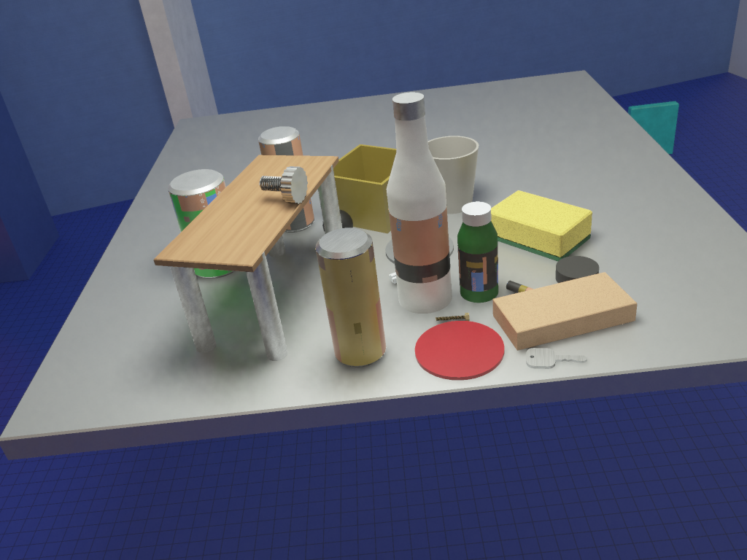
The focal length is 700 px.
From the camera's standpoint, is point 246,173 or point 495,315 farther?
point 246,173

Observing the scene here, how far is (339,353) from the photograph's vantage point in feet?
2.270

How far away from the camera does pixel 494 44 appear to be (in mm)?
3451

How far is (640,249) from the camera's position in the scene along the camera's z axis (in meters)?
0.818

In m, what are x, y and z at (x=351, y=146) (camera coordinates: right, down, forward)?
(-0.038, -0.227, 1.182)

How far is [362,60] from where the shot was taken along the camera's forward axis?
3314mm

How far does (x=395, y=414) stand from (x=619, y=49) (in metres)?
3.502

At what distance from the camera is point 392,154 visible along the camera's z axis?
3.195 feet

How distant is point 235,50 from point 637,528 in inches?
100.21

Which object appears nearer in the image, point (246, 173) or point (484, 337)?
point (484, 337)

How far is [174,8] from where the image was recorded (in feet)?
8.917

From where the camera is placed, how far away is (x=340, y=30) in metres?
3.217

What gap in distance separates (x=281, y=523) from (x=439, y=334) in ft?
3.690

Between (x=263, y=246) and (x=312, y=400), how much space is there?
15.4cm

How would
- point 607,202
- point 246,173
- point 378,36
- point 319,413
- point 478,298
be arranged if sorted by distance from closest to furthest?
point 319,413 < point 478,298 < point 246,173 < point 607,202 < point 378,36

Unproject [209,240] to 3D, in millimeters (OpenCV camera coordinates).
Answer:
(-161, -38, 687)

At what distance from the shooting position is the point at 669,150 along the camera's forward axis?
3.095 m
